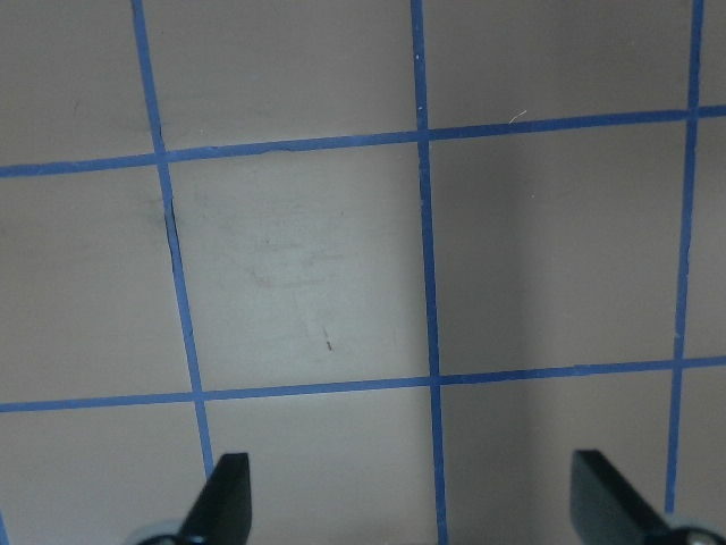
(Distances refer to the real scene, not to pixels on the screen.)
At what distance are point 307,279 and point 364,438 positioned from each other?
0.579ft

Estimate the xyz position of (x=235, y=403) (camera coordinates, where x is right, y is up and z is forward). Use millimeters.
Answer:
(-133, -131, 535)

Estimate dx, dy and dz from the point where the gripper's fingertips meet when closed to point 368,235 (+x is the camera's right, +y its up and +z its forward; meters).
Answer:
(-0.010, 0.094, 0.336)

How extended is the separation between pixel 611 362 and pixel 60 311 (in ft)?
1.790

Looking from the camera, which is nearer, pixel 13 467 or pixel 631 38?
pixel 631 38

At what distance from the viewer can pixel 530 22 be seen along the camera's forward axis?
453mm

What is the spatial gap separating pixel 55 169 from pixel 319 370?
1.021 ft

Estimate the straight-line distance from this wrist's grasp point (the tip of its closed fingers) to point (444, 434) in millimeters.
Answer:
400

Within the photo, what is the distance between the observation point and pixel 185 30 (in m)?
0.458

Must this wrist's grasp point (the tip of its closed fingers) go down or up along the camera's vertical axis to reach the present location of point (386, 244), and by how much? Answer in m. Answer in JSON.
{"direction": "up", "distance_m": 0.086}

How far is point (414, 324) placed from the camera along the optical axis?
514mm

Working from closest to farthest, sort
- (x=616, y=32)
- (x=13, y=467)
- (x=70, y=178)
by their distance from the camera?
(x=616, y=32) < (x=70, y=178) < (x=13, y=467)

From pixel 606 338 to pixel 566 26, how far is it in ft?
0.953

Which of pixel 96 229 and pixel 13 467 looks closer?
pixel 96 229

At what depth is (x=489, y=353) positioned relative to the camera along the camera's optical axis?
52.0 cm

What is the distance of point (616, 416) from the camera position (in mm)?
533

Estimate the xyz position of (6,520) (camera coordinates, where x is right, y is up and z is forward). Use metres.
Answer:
(-0.391, -0.268, 0.568)

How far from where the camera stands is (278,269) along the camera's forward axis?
504 millimetres

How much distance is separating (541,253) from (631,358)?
142 mm

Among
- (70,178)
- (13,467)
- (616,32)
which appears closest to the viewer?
(616,32)

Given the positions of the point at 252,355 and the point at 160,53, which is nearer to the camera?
the point at 160,53

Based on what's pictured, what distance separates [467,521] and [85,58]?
0.586 metres

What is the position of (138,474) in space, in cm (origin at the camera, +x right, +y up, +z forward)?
(-23.9, -21.0, 55.4)

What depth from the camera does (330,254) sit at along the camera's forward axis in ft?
1.642

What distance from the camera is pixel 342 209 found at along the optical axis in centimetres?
49.1

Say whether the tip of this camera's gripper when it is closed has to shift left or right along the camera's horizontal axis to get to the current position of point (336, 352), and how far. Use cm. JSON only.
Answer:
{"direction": "left", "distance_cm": 4.2}

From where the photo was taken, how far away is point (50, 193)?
49.1 cm
